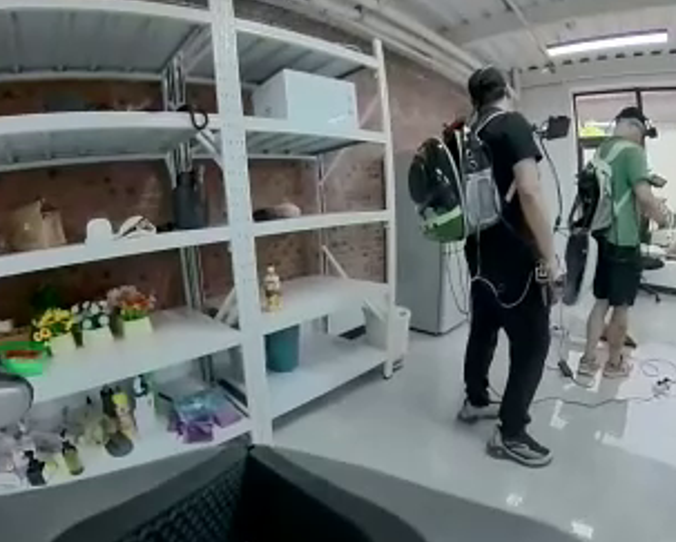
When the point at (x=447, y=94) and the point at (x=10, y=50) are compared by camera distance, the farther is the point at (x=447, y=94).
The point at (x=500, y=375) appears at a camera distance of 207 cm.
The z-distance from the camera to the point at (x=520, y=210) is 126 cm.
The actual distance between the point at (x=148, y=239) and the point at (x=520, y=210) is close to 133 cm.
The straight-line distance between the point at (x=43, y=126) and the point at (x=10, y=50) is 61 cm.
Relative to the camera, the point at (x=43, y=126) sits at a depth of 69 cm.
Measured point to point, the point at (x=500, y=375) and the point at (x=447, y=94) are 309 cm apart.
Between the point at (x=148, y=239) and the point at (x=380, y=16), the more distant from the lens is the point at (x=380, y=16).
